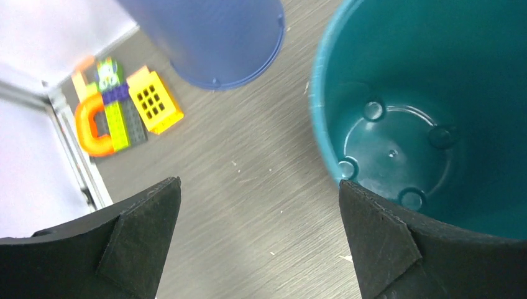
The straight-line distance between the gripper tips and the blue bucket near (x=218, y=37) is 0.298 m.
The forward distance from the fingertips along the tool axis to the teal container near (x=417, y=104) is 0.242 m.
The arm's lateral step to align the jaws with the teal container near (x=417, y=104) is 0.244 m to the right.
